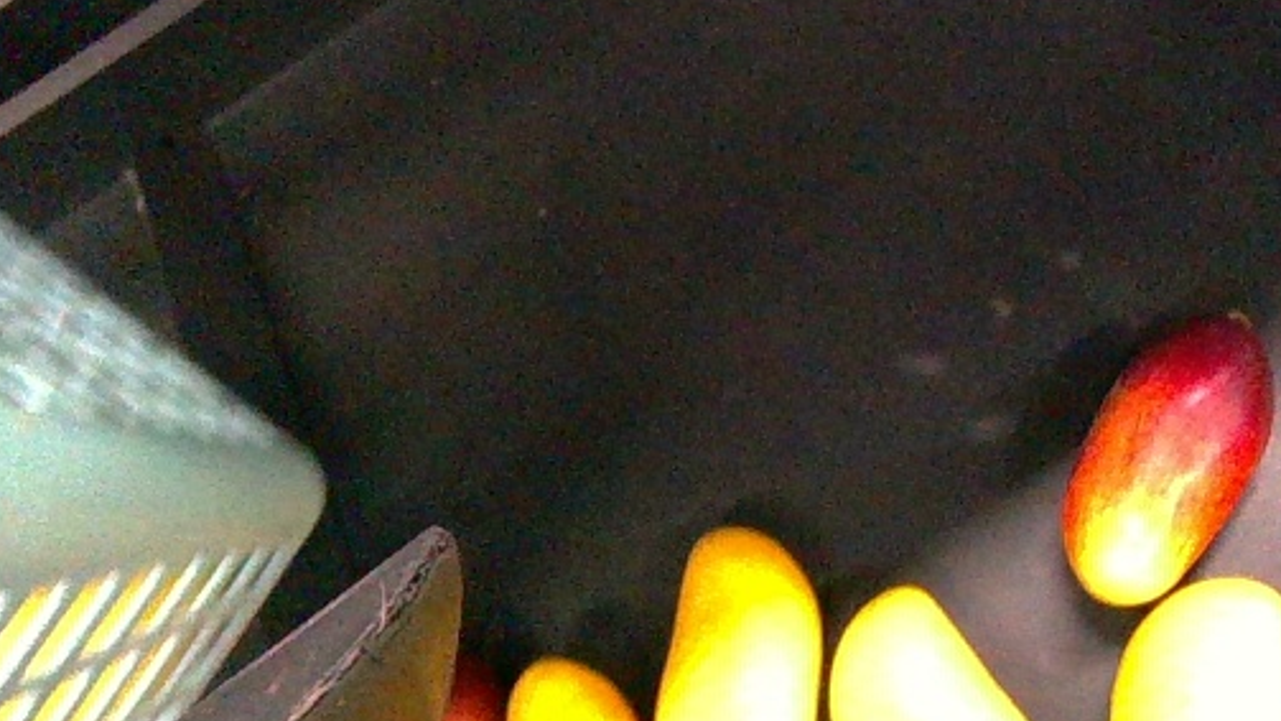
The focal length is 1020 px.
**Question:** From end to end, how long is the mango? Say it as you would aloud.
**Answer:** Twelve centimetres

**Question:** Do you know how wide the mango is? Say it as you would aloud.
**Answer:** Six centimetres

